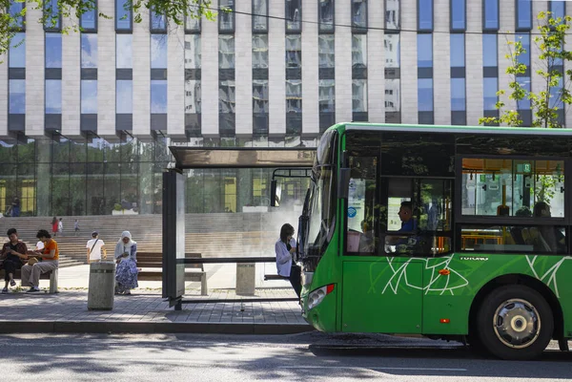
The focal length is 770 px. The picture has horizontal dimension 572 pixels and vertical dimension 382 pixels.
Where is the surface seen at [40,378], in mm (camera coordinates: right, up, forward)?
(-2280, -1740, 7141)

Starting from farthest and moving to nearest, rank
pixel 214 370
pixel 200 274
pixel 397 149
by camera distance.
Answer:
pixel 200 274 > pixel 397 149 > pixel 214 370

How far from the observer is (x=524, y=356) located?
906 cm

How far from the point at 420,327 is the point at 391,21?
44028 millimetres

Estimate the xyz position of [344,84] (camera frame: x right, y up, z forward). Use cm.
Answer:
(394, 715, 5172)

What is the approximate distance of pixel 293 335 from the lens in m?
11.8

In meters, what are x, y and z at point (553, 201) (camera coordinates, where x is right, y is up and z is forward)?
(3.21, -0.13, 9.23)

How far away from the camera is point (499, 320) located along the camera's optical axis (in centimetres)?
911

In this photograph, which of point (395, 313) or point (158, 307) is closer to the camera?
point (395, 313)

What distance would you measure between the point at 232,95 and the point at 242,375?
45.4 m

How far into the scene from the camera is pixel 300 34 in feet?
170

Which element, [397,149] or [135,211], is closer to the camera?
[397,149]

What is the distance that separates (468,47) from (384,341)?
4290 cm

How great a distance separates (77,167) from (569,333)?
169 ft

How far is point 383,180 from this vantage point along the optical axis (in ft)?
30.5

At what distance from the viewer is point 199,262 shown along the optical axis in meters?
14.3

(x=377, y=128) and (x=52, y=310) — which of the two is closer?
(x=377, y=128)

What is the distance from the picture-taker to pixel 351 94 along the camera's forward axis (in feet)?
169

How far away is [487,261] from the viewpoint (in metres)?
9.19

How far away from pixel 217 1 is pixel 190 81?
18.5ft

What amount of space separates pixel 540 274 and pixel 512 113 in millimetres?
14728

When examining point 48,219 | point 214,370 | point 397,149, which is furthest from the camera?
point 48,219

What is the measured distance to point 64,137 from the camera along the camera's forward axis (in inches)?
2188
